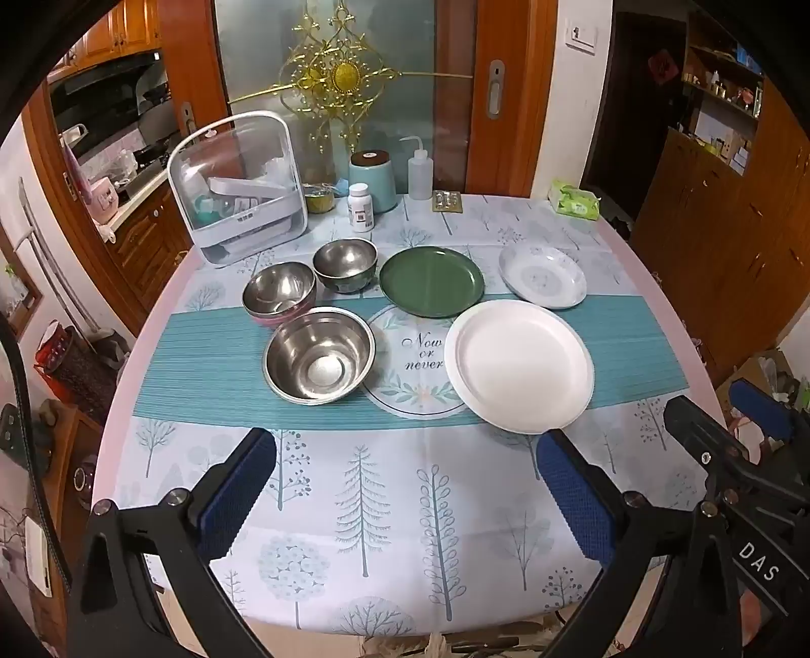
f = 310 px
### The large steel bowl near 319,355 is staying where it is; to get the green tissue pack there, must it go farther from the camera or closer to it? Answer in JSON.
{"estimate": "closer"}

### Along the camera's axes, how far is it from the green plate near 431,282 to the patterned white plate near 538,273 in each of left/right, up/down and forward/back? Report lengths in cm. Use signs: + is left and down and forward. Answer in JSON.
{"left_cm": -21.0, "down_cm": -3.0, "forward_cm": 2.3}

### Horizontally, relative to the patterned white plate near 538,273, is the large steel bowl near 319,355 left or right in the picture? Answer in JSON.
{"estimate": "left"}

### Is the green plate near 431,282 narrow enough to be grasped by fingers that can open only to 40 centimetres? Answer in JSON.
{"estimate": true}

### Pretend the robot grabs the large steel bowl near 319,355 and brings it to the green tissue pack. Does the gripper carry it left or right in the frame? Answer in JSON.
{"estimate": "right"}

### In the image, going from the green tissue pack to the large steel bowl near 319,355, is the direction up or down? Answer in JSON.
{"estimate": "down"}

